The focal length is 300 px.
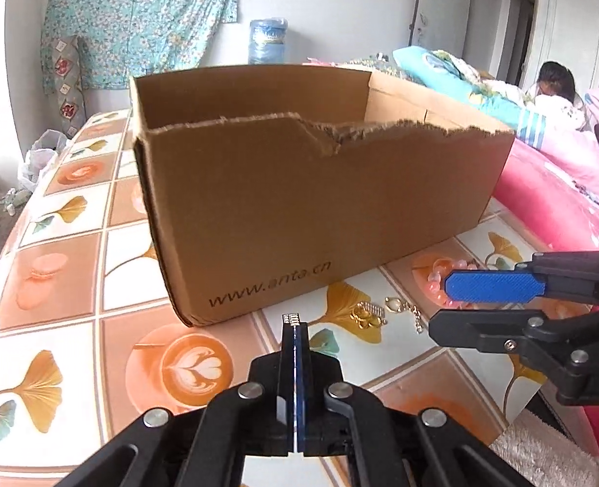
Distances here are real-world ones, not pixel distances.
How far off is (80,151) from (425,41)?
316.9 centimetres

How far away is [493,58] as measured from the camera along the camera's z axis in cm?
270.9

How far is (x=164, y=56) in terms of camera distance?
63.44 inches

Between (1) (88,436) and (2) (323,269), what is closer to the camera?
(1) (88,436)

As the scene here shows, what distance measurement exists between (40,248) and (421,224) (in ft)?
1.06

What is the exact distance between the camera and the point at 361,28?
204.2 centimetres

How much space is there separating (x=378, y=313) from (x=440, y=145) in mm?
113

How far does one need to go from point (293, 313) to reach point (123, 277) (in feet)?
0.40

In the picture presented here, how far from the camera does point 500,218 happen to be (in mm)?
307

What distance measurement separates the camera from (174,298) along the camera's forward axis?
0.461ft

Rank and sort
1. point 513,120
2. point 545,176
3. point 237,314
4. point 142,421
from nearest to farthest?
1. point 142,421
2. point 237,314
3. point 545,176
4. point 513,120

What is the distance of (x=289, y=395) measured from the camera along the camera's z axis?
0.264 feet

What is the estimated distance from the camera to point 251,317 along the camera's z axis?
0.571 feet

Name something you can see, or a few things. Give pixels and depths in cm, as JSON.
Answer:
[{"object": "desk", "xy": [64, 319], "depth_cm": 14.9}]

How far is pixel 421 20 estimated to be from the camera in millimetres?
2154

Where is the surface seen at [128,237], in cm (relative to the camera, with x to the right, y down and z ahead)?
(-14.0, -0.6, 21.8)

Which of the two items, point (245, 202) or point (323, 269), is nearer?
point (245, 202)

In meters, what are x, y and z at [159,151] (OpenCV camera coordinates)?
(-0.048, -0.032, 0.091)
